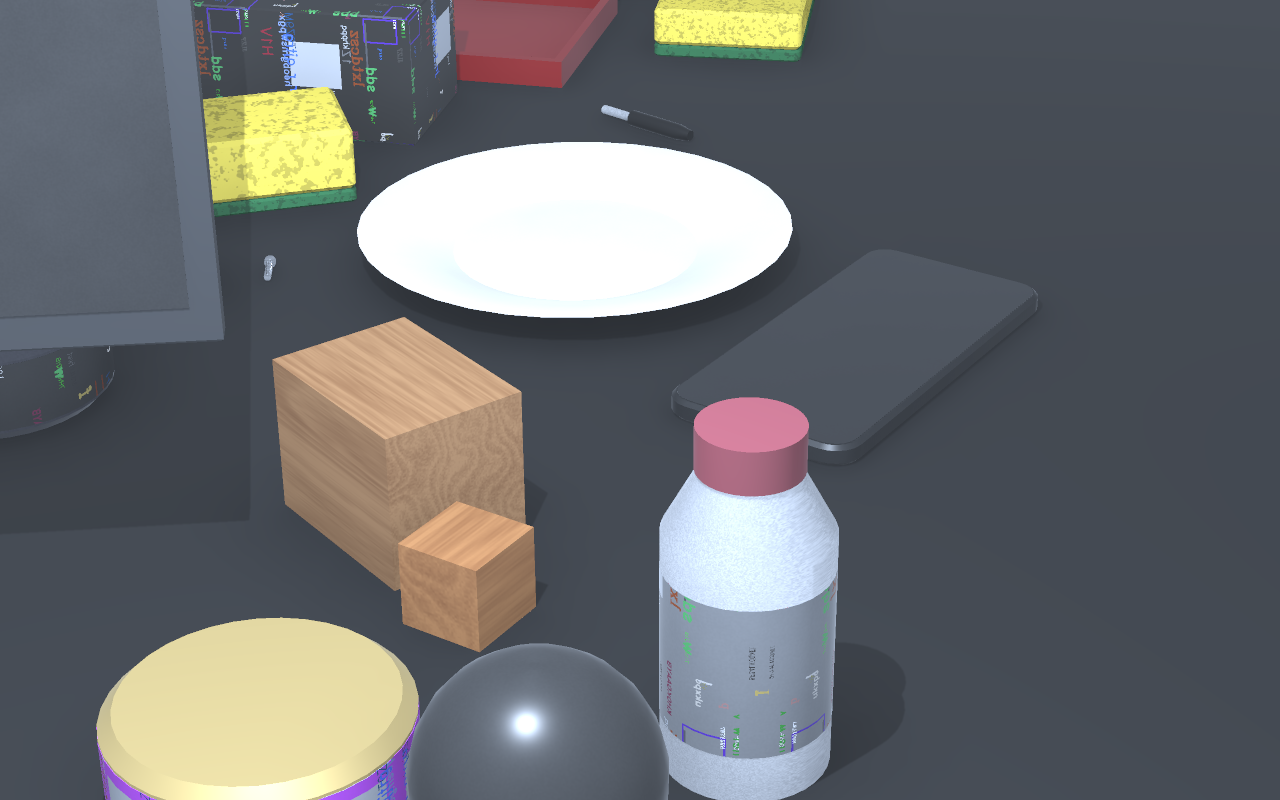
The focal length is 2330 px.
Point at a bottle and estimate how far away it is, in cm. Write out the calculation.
Position in the image: (748, 608)
Opposite edges: (659, 598), (836, 598)
Apparent span = 836 - 659 = 177 px
Actual span ≈ 4.7 cm
Distance = focal length * actual span / apparent span = 2330 * 4.7 / 177 = 61.9 cm
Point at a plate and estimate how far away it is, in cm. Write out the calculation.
Position in the image: (574, 229)
Opposite edges: (357, 230), (791, 230)
Apparent span = 791 - 357 = 434 px
Actual span ≈ 17.5 cm
Distance = focal length * actual span / apparent span = 2330 * 17.5 / 434 = 94.0 cm
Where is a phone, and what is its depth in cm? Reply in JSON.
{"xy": [865, 348], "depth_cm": 85.9}
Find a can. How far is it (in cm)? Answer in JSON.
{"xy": [261, 717], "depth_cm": 61.2}
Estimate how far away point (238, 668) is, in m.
0.632
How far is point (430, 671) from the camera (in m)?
0.691
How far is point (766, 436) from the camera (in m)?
0.601
